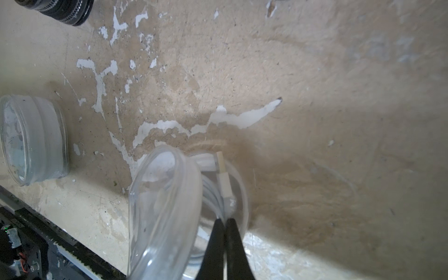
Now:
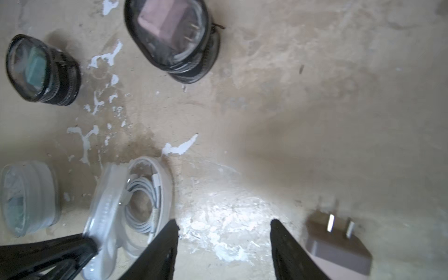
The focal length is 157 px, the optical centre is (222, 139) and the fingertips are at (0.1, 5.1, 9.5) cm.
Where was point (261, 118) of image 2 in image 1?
[441, 91]
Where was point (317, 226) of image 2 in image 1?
out of view
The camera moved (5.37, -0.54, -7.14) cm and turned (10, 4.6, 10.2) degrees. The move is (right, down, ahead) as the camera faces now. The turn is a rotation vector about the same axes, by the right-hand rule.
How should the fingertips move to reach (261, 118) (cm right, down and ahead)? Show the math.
In image 1: (441, 91)
Lens distortion: small
Without the rotation = (441, 91) rotated by (-10, -4.6, -10.2) degrees = (390, 91)
Disparity in x = 390 − 261 = 129 px
Pixels from centre = 390 − 222 = 168 px
Depth = (focal length × move right − pixels from centre × move ahead) ÷ disparity = (157 × 5.37 − 168 × (-7.14)) ÷ 129 = (843.09 − (-1199.52)) ÷ 129 = 2042.61 ÷ 129 = 15.8 cm
Right of the camera ≈ 3.9 cm
Down from the camera ≈ -1.9 cm
From the fingertips = (right, down, depth) − fingertips = (3.9, -1.9, 15.8) − (0.1, 5.1, 9.5) = (3.8, -7.0, 6.3) cm
If I closed now, would that point be between the fingertips? no
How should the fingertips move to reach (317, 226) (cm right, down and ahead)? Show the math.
In image 1: out of view, so can't triangulate
Depth ≈ 13.5 cm
Right of the camera ≈ 8.2 cm
Down from the camera ≈ 7.0 cm
From the fingertips = (right, down, depth) − fingertips = (8.2, 7.0, 13.5) − (0.1, 5.1, 9.5) = (8.1, 1.9, 4.0) cm
If I closed now, would that point be between the fingertips? no
